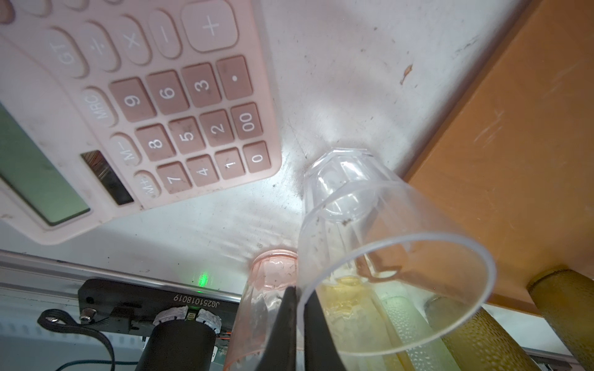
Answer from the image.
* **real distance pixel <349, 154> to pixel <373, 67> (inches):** 2.0
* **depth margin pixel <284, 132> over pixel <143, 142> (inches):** 1.0
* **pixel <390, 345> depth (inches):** 4.4
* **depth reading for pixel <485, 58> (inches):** 4.9
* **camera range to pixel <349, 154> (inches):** 5.7
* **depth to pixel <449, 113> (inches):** 5.5
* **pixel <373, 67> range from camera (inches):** 4.8
